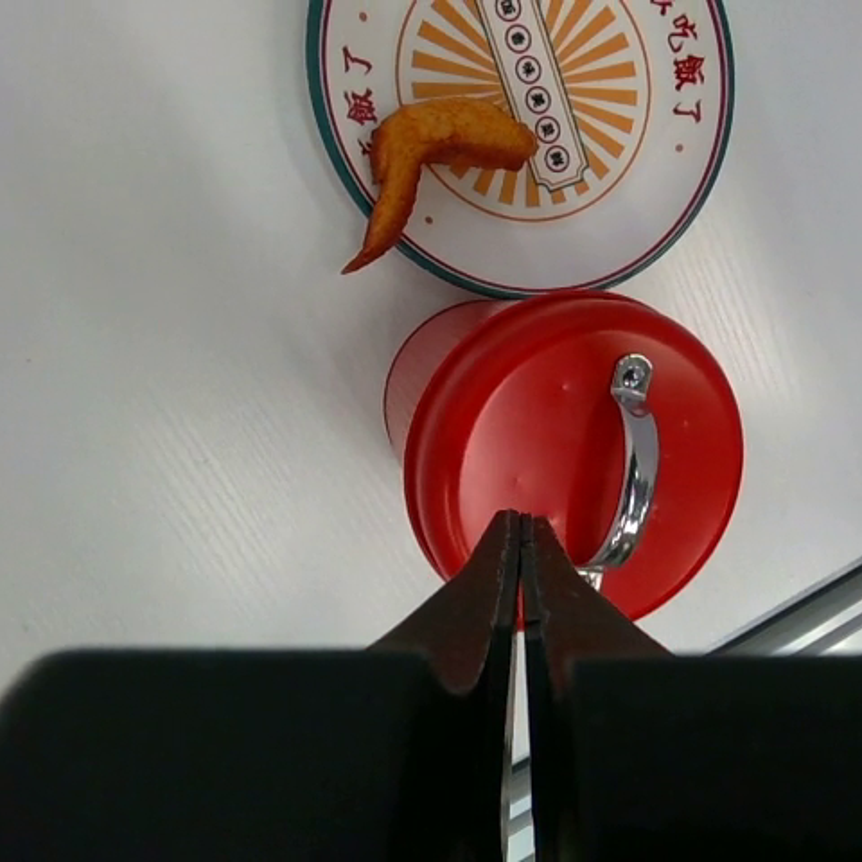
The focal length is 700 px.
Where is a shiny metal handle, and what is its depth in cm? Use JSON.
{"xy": [636, 471], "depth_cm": 19.2}
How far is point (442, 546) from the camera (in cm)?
20.2
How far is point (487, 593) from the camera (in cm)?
9.8
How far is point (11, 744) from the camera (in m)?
0.031
